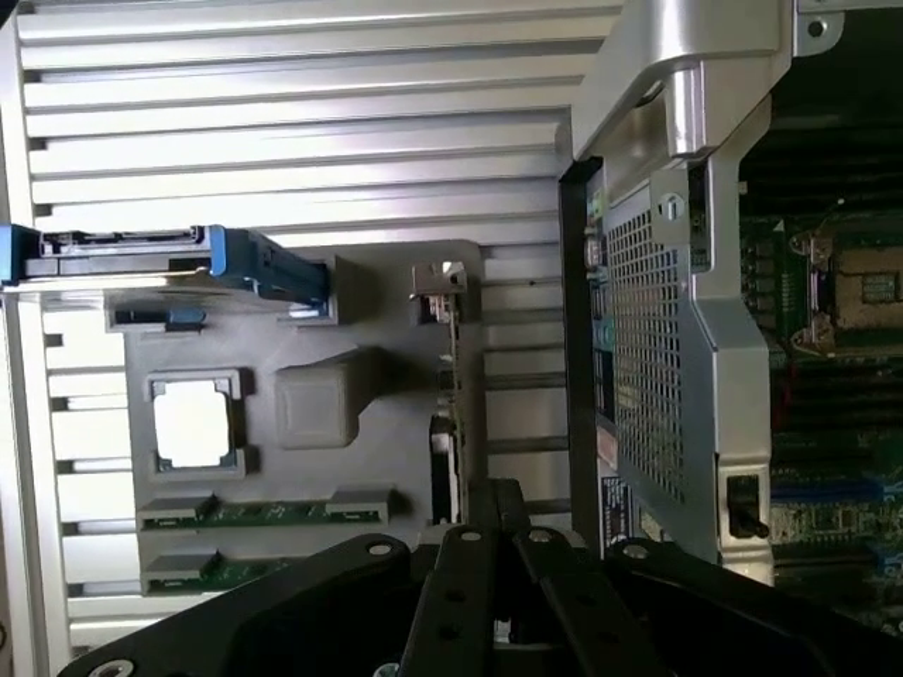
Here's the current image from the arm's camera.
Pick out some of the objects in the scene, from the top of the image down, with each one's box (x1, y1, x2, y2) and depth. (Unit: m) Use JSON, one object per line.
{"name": "silver metal computer case", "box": [559, 0, 903, 583], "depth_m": 0.177}
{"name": "green motherboard", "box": [741, 210, 903, 633], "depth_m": 0.315}

